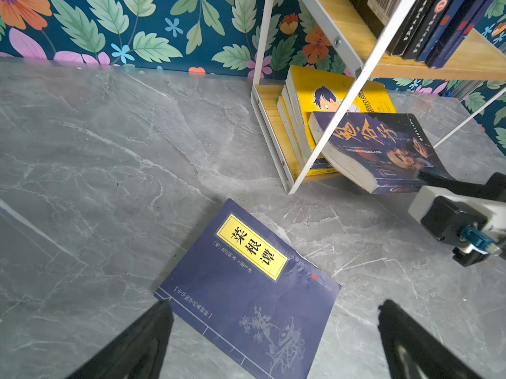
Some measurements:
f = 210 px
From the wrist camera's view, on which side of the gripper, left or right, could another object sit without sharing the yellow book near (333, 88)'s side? Left.
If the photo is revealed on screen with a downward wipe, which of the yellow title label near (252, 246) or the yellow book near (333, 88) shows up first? The yellow book.
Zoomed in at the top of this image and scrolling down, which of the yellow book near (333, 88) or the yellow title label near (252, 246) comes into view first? The yellow book.
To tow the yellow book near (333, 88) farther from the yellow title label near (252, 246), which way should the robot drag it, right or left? Right.
